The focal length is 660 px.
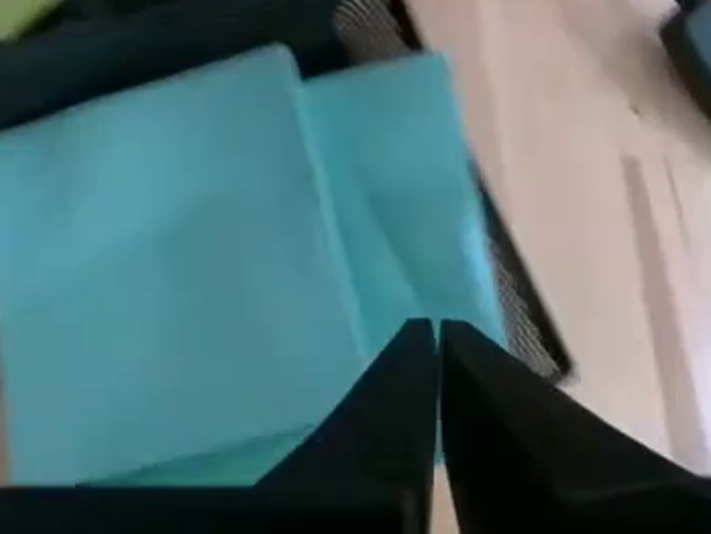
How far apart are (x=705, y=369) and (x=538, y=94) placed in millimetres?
106

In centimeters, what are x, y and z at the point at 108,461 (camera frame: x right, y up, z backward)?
(-4.7, -3.7, -12.9)

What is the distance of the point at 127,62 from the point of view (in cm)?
13.5

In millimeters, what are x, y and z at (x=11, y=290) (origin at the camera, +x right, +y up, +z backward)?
(-68, -4, -132)

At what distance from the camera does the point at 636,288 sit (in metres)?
0.209

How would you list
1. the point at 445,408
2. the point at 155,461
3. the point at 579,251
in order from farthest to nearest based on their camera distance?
the point at 579,251 > the point at 155,461 > the point at 445,408

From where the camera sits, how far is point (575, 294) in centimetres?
20.3

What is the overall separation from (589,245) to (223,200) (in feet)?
0.411

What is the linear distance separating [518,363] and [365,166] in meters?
0.064

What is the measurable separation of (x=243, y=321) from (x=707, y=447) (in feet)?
0.542

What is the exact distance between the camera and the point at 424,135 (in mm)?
137

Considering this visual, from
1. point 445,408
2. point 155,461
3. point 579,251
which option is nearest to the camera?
point 445,408

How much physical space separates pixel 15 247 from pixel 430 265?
0.273 ft

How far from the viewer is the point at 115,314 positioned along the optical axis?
131 mm

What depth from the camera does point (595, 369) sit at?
7.98 inches

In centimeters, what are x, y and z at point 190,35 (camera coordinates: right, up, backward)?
(-3.5, 4.9, -13.7)

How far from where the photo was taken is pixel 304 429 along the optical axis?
0.425 ft

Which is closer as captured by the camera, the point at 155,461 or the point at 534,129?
the point at 155,461

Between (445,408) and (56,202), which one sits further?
(56,202)

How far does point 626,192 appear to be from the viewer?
21.2 centimetres

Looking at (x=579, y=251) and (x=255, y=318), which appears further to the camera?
(x=579, y=251)

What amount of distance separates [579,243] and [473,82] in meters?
0.061

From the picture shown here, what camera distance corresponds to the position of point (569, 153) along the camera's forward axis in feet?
0.682
